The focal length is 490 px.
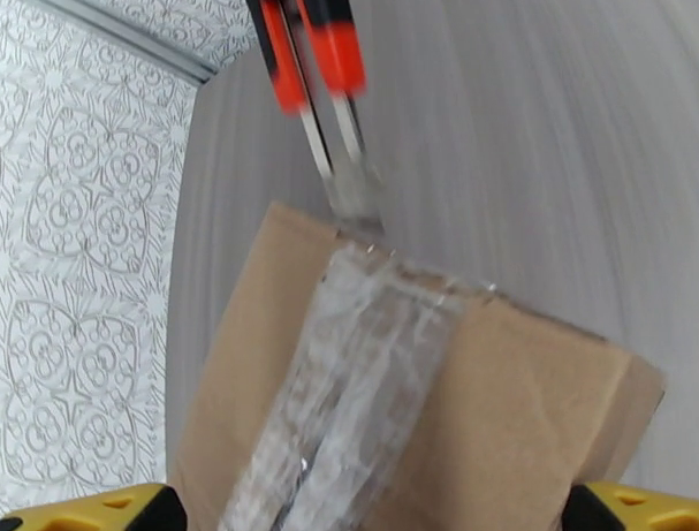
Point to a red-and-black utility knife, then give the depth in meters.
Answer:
(339, 59), 0.125 meters

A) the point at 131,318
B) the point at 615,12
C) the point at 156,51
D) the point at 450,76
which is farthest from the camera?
the point at 156,51

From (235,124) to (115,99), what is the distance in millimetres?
197

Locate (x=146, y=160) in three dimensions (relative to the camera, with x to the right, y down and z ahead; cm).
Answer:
(-26.8, -14.0, 59.1)

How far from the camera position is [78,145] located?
51.5 cm

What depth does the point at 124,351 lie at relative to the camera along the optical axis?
19.90 inches

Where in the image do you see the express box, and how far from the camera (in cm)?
(502, 432), 10.5 cm

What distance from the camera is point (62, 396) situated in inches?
16.98

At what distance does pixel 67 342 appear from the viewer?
17.89 inches

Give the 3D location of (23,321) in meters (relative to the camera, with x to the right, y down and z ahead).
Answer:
(-0.345, 0.056, 0.419)

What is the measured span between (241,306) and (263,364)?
0.026m

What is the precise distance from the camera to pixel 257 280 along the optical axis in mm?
171

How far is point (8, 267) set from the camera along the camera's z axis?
0.418m

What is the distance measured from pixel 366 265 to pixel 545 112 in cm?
21.6

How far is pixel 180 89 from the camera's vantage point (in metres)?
0.659

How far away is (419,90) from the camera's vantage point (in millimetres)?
364

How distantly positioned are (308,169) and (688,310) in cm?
32.3

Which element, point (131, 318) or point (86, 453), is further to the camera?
point (131, 318)

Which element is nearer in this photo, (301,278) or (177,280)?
(301,278)
